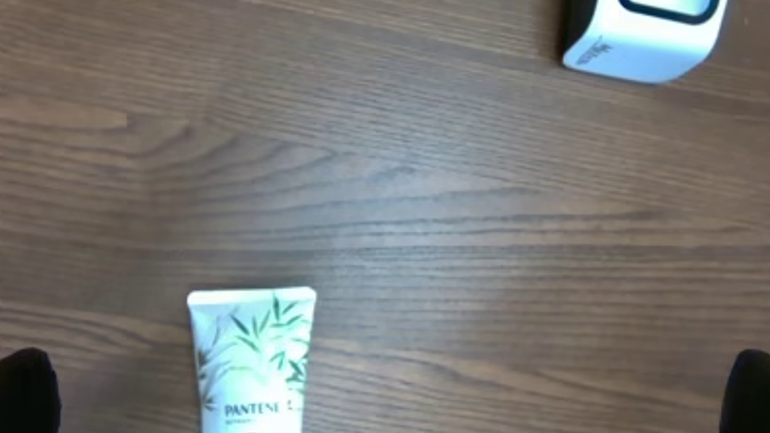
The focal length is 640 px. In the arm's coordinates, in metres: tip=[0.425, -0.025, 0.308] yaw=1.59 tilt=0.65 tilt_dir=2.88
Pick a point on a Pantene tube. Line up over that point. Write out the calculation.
Pantene tube: at (248, 324)
Spot straight below the gripper: (274, 292)
Offset right in the picture ≈ -0.015 m
Offset up in the picture ≈ -0.020 m
Picture right, in the arm's axes = (cos(yaw), sin(yaw)) = (cos(1.59), sin(1.59)) = (-0.019, 1.000)
Picture up, in the arm's axes = (-sin(yaw), cos(yaw)) = (-1.000, -0.019)
Move = offset right × picture right + offset up × picture up = -0.015 × (-0.019, 1.000) + (-0.020) × (-1.000, -0.019) = (0.020, -0.015) m
Goal = tip + move = (0.425, -0.025) + (0.020, -0.015) = (0.445, -0.040) m
Distance to move = √(0.020² + (-0.015)²) = 0.025 m
Lined up before the move (within 0.02 m)? 0.025 ≥ 0.02, so no
